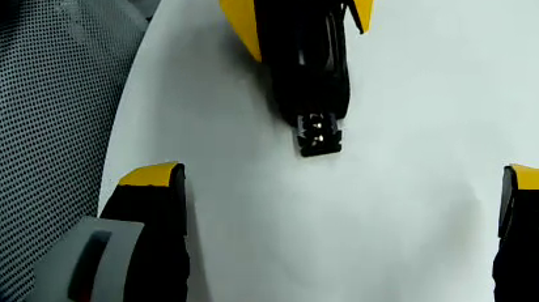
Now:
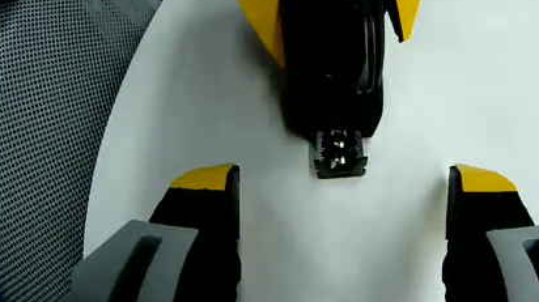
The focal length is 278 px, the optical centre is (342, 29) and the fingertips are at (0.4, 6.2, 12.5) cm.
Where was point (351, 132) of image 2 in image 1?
[327, 114]
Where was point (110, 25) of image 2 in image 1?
[105, 47]
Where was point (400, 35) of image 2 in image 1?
[361, 28]
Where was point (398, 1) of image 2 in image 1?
out of view
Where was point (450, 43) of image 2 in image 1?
[412, 33]
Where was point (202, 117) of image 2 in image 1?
[196, 116]
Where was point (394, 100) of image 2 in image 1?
[363, 84]
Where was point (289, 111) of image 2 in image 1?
[273, 104]
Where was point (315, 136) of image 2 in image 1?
[296, 120]
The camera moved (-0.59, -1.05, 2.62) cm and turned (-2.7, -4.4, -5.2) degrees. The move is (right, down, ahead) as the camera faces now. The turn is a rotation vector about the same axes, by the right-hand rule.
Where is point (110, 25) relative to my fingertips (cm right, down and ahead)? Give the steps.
Same point in image 1: (105, 47)
Lens distortion: too large to triangulate
Depth ≈ 20.5 cm
Right of the camera ≈ -23.1 cm
Down from the camera ≈ -0.4 cm
From the fingertips = (right, down, depth) − fingertips = (-23.1, -0.4, 20.5) − (0.4, 6.2, 12.5) = (-23.5, -6.6, 8.0) cm
Between the fingers? no
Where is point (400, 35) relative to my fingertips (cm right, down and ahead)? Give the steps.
Same point in image 1: (361, 28)
Lens distortion: too large to triangulate
Depth ≈ 14.7 cm
Right of the camera = (x − centre x) × depth / focal length = (400 − 342) × 14.7 / 278 = 3.1 cm
Down from the camera = (y − centre y) × depth / focal length = (35 − 29) × 14.7 / 278 = 0.3 cm
From the fingertips = (right, down, depth) − fingertips = (3.1, 0.3, 14.7) − (0.4, 6.2, 12.5) = (2.7, -5.9, 2.2) cm
Between the fingers? no
